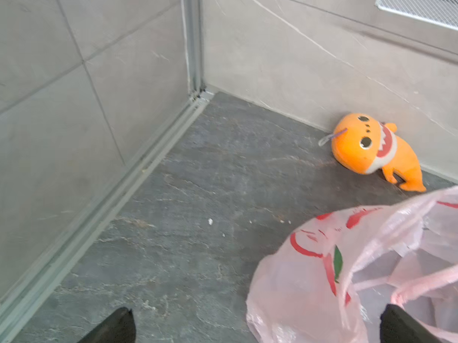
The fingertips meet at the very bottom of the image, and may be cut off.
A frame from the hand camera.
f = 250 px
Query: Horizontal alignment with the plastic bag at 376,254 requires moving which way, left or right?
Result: right
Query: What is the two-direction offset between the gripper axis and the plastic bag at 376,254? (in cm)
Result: right 11.4cm, down 7.5cm
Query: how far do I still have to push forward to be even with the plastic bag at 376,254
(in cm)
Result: 12.3cm
